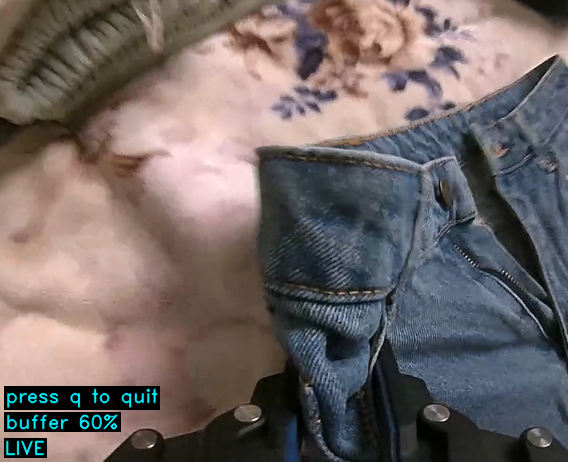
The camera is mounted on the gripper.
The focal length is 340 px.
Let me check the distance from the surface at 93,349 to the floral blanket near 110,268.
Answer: roughly 1.6 inches
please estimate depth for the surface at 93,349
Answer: roughly 5.7 inches
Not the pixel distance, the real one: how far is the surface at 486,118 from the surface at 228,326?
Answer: roughly 7.8 inches
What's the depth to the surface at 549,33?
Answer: roughly 11.8 inches
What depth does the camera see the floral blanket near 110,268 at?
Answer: roughly 6.1 inches
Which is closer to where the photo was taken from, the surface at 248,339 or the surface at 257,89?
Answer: the surface at 248,339
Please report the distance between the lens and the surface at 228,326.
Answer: roughly 6.2 inches
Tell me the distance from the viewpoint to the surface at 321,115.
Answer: roughly 8.0 inches
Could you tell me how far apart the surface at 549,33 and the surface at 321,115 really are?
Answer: roughly 15.4 inches
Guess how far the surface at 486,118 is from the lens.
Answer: roughly 7.4 inches
